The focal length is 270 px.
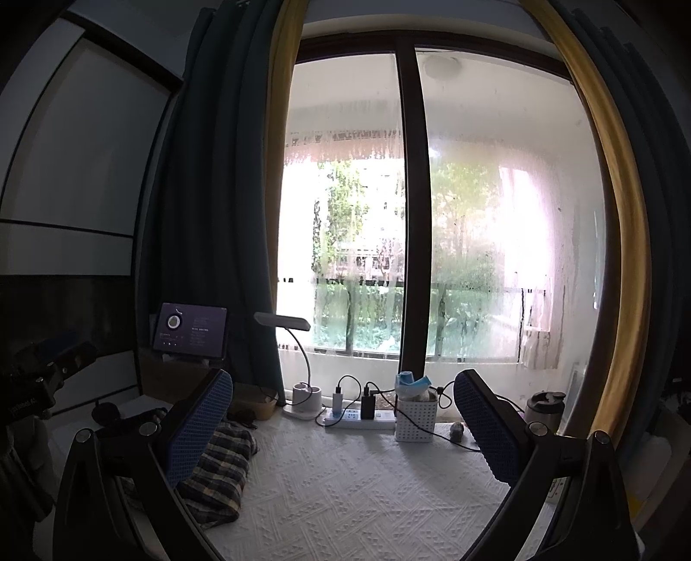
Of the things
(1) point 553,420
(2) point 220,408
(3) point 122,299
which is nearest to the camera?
(2) point 220,408

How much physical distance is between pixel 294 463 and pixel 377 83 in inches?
46.66

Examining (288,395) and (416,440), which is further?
(288,395)

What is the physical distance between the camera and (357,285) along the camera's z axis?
0.78 metres

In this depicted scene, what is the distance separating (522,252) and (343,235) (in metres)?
0.55

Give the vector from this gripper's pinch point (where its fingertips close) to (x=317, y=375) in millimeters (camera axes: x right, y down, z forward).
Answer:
(-79, 212, 684)

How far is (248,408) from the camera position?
634 mm

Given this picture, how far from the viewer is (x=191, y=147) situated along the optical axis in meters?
0.70

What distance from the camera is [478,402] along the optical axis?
8.1cm

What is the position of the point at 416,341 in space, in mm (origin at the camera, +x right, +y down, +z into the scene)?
(204, 123, 702)

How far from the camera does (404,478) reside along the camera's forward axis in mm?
427

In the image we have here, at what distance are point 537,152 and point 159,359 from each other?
52.86 inches

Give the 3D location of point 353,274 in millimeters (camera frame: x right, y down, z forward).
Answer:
(34, -65, 783)

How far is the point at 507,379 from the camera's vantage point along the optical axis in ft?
2.19

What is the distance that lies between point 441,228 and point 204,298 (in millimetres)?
757

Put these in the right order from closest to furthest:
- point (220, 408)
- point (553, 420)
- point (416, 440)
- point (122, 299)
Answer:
1. point (220, 408)
2. point (553, 420)
3. point (416, 440)
4. point (122, 299)

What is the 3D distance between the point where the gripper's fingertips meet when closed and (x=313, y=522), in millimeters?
377

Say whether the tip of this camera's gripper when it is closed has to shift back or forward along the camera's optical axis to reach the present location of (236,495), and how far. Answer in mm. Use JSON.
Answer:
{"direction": "forward", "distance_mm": 190}

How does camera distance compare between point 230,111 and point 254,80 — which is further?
point 230,111

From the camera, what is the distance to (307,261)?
0.81 m

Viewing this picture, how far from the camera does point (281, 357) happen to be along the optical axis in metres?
0.81

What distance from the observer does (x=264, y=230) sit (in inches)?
25.63

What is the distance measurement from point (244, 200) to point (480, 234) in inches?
26.13

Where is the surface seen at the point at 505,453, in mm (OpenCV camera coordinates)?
(50, 48, 60)

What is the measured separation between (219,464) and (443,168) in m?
0.92

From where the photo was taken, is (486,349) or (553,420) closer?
(553,420)

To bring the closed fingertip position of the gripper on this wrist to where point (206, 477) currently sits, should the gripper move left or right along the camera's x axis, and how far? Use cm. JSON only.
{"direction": "left", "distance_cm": 23.5}
